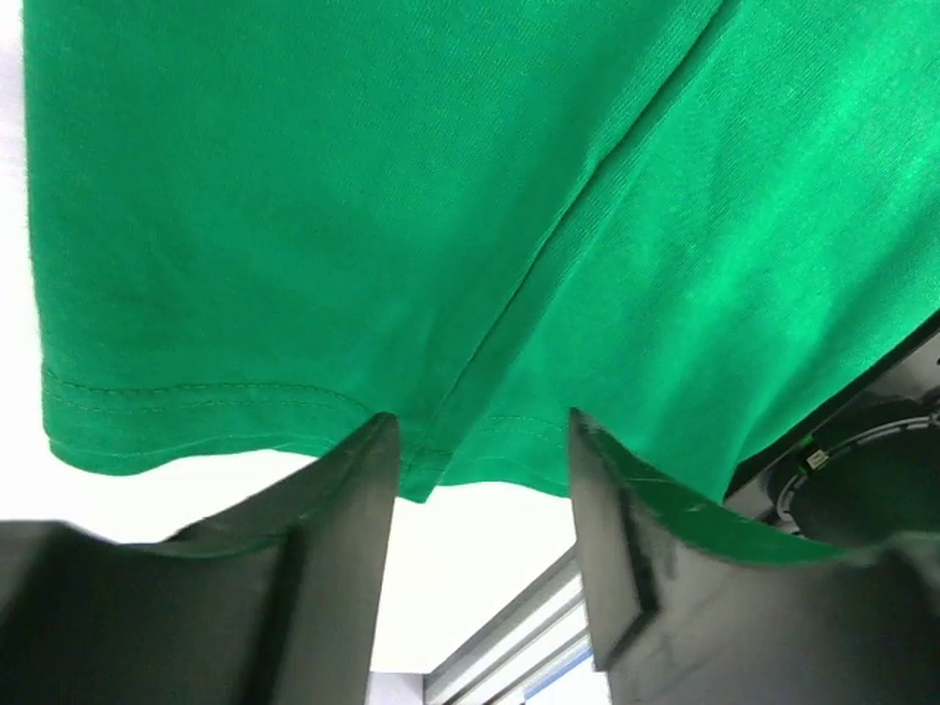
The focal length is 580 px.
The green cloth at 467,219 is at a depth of 13.4cm.
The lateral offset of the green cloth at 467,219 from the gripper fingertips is 0.4cm to the left.
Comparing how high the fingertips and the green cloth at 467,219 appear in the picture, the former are lower.
